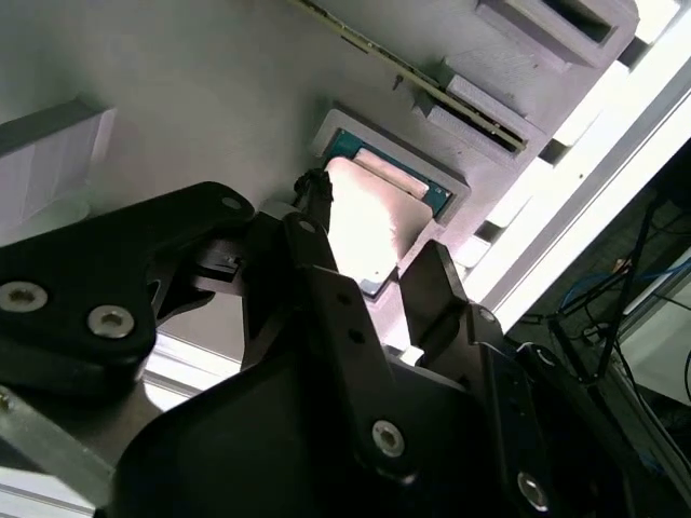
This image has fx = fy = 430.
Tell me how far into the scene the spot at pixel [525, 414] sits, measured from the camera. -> 85 mm
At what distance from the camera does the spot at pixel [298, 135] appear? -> 157 mm
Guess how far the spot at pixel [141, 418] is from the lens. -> 66 mm
